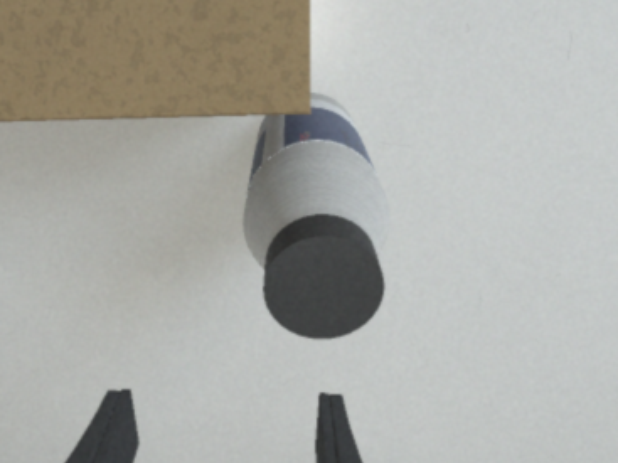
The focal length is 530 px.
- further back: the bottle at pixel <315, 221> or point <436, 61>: Point <436, 61>
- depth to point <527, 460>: 0.338 m
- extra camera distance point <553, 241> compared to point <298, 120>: 0.078 m
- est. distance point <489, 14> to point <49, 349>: 0.275 m
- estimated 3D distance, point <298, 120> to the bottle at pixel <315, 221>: 0.071 m
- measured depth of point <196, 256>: 0.266 m
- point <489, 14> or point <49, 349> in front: Point <489, 14>
